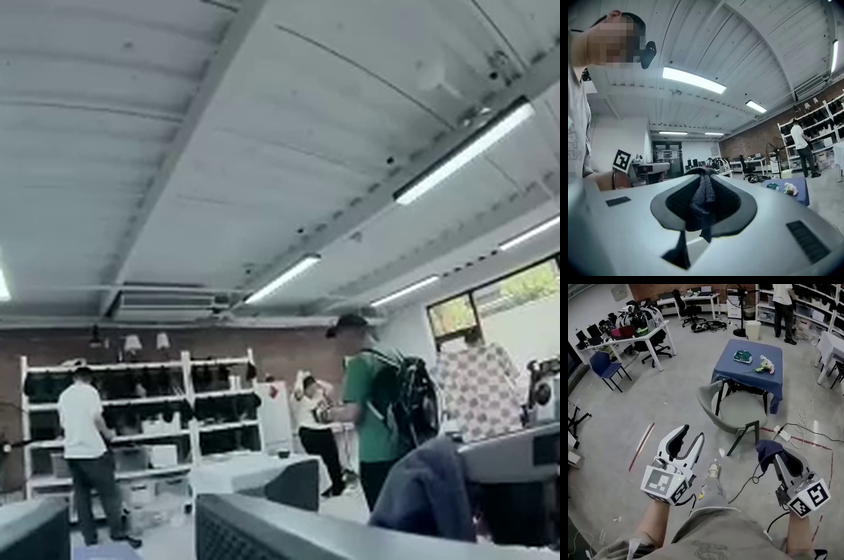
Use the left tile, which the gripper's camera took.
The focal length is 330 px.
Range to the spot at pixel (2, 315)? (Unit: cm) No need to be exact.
322 centimetres, roughly.
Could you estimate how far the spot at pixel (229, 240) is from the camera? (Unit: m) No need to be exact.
Depth: 3.52 metres.
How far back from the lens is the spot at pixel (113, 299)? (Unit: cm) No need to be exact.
380 centimetres from the camera.
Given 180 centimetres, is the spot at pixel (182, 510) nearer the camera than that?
No
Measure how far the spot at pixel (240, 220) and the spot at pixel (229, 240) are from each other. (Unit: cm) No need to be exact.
Approximately 36 centimetres.
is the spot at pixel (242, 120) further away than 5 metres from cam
No
